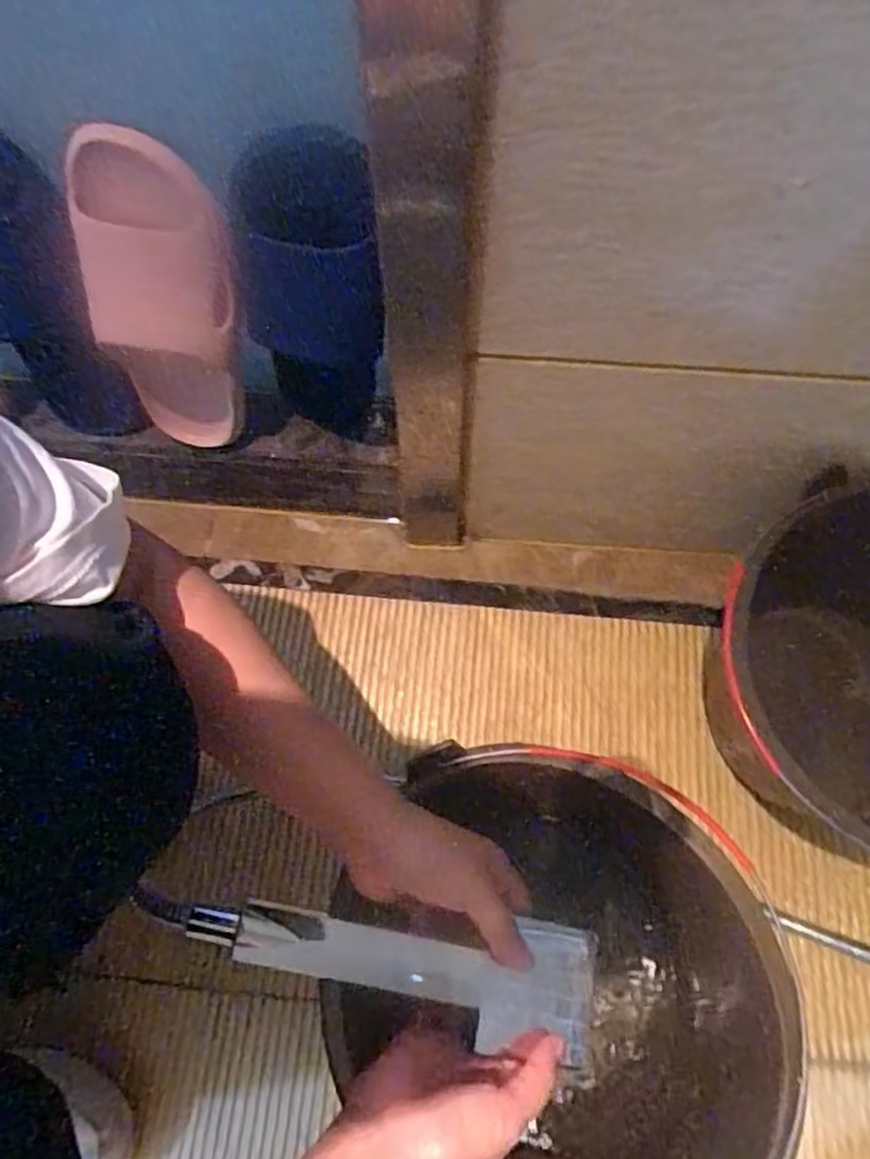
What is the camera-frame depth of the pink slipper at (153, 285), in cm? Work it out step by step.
Edges: (130, 127), (196, 448)
Actual size parallel to the image plane ≈ 24.3 cm
Size in pixels = √((196 - 130)² + (448 - 127)²) = 328 px
Focal length ≈ 720 px
Depth = focal length × actual size / size in pixels = 720 × 24.3 / 328 = 53.3 cm
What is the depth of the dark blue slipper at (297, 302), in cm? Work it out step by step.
Edges: (305, 123), (349, 440)
Actual size parallel to the image plane ≈ 23.1 cm
Size in pixels = √((349 - 305)² + (440 - 123)²) = 320 px
Depth = focal length × actual size / size in pixels = 720 × 23.1 / 320 = 52.0 cm
